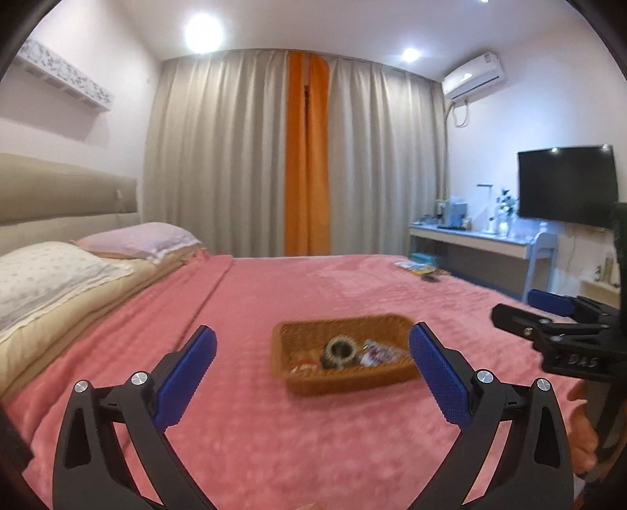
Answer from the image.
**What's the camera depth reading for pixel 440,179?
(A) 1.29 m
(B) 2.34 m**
B

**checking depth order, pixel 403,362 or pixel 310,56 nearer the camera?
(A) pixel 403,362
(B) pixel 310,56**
A

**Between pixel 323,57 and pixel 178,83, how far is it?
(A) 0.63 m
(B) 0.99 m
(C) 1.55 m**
C

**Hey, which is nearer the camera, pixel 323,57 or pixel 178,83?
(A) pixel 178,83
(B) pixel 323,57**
A

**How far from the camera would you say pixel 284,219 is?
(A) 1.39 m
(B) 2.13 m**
B

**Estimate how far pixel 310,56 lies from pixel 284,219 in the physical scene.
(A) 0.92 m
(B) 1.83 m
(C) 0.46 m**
B

